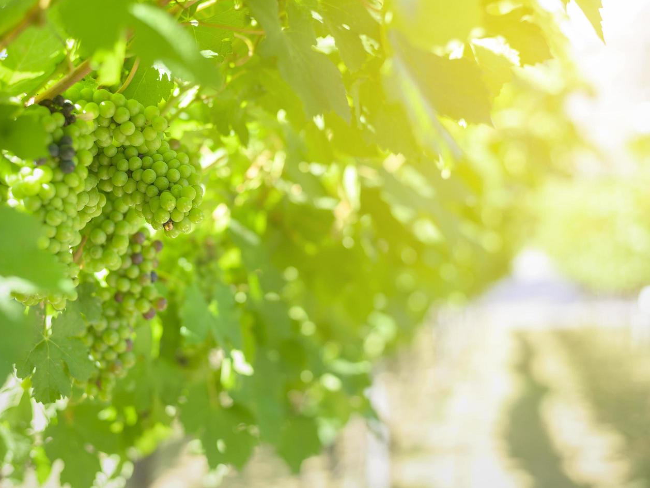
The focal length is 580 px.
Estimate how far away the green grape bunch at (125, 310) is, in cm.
76.6
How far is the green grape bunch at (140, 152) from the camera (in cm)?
59.5
